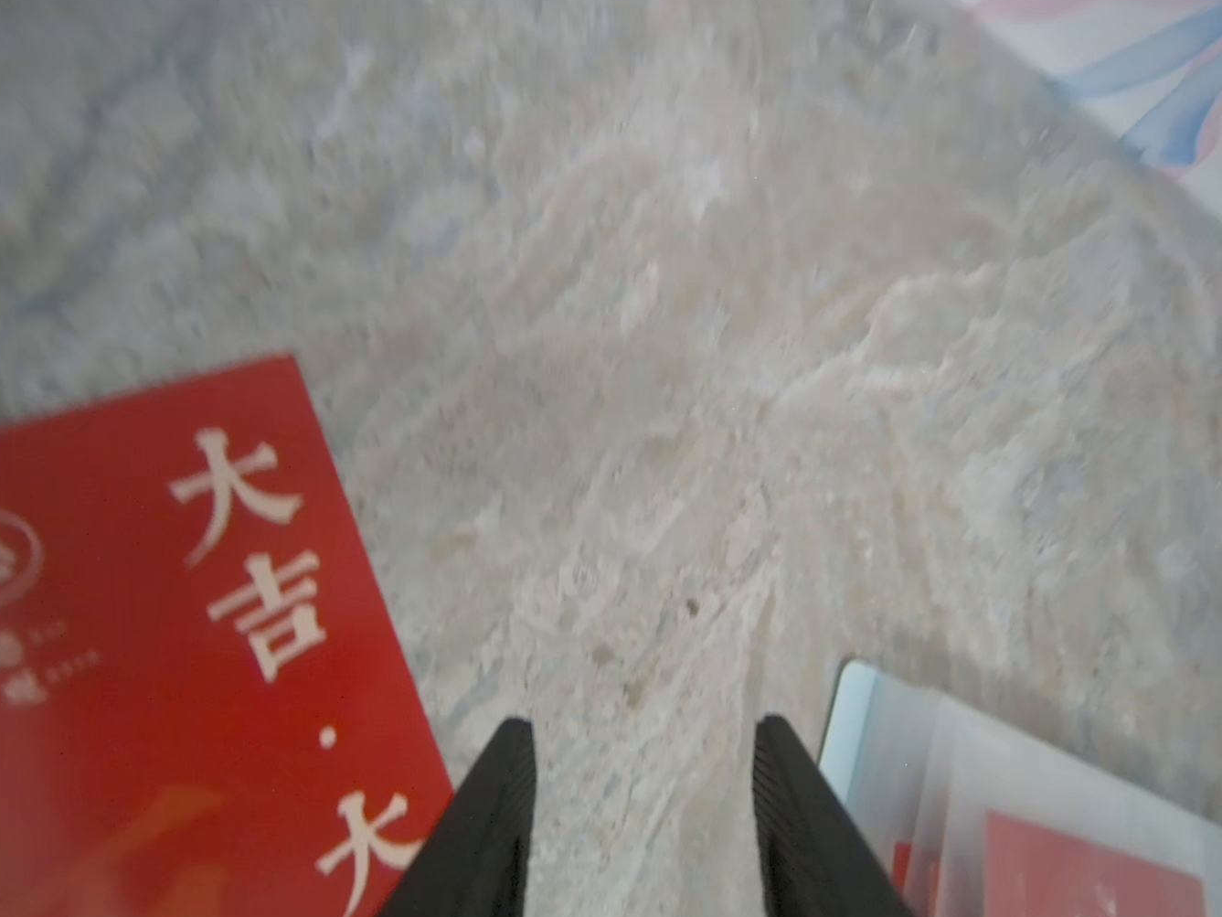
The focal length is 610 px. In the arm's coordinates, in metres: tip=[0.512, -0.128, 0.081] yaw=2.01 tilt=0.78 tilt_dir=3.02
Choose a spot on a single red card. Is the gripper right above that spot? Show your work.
Single red card: pixel (66, 639)
Spot straight below the gripper: (532, 656)
Gap right in the image ≈ -0.086 m
Gap up in the image ≈ 0.012 m
Image right, in the arm's axes = (cos(yaw), sin(yaw)) = (cos(2.01), sin(2.01)) = (-0.425, 0.905)
Image up, in the arm's axes = (-sin(yaw), cos(yaw)) = (-0.905, -0.425)
Move = gap right × image right + gap up × image up = -0.086 × (-0.425, 0.905) + 0.012 × (-0.905, -0.425) = (0.026, -0.083) m
Target = tip + move = (0.512, -0.128) + (0.026, -0.083) = (0.538, -0.211) m
Distance to move = √(0.026² + (-0.083)²) = 0.087 m
Lined up (within 0.02 m)? 0.087 ≥ 0.02, so no
